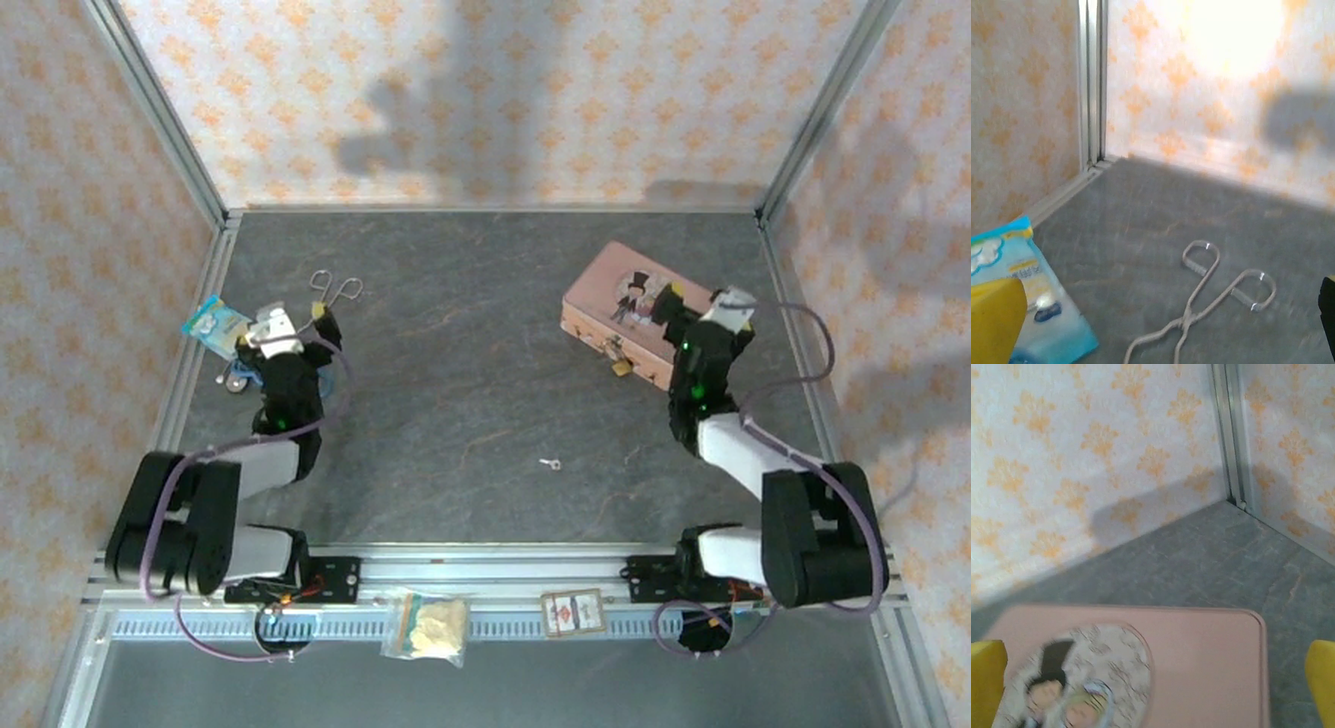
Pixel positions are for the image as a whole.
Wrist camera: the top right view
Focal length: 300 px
from the fingertips, is the blue packet located at (1057, 331) under 30 cm away
(Y/N)
Answer: Y.
